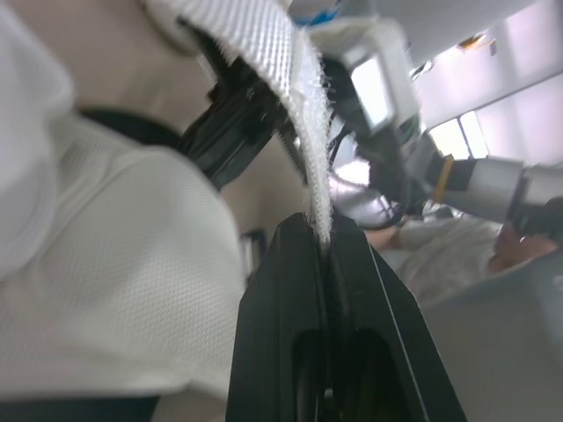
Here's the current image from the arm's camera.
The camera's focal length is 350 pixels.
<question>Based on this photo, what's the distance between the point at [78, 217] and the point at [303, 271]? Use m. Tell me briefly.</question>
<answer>Between the point at [78, 217] and the point at [303, 271], the distance is 0.079 m.</answer>
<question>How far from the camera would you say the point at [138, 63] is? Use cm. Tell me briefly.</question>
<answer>The camera is separated from the point at [138, 63] by 24.4 cm.</answer>
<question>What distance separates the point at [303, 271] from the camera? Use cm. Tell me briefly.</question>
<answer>The z-distance from the camera to the point at [303, 271] is 6.6 cm.</answer>
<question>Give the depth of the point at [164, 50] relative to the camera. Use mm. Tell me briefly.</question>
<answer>The range from the camera to the point at [164, 50] is 274 mm.</answer>
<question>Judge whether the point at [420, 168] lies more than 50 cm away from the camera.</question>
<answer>No.</answer>
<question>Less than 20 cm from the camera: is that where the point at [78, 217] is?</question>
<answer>Yes.</answer>
